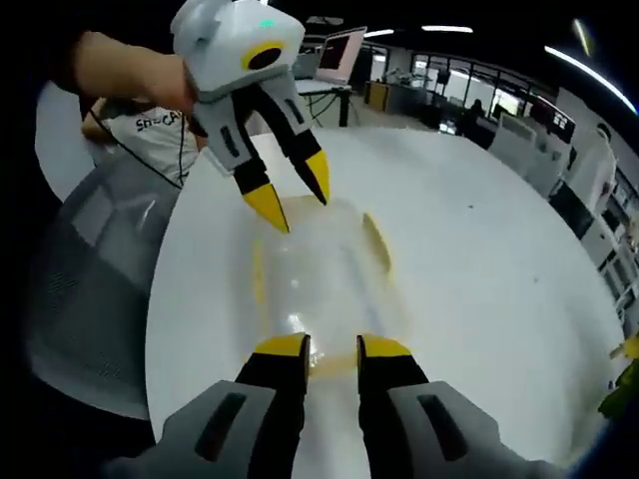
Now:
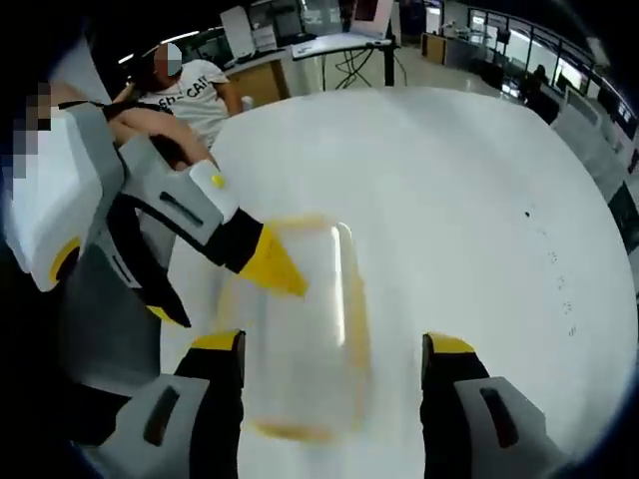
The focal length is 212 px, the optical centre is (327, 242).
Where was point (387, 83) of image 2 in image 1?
[342, 124]
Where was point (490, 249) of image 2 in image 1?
[448, 230]
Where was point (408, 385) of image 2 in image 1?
[423, 329]
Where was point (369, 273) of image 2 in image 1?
[363, 250]
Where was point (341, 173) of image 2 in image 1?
hidden
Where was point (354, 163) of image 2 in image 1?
[331, 180]
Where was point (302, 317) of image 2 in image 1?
[315, 289]
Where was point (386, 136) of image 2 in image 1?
[352, 162]
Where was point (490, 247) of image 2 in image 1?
[448, 228]
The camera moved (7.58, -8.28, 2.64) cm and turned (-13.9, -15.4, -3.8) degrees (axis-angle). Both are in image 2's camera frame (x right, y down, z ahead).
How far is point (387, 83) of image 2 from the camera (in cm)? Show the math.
In image 1: (342, 124)
Lens distortion: too large to triangulate
Depth ≈ 60.8 cm
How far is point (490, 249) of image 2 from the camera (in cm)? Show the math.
In image 1: (448, 230)
Lens distortion: too large to triangulate
Depth ≈ 21.2 cm
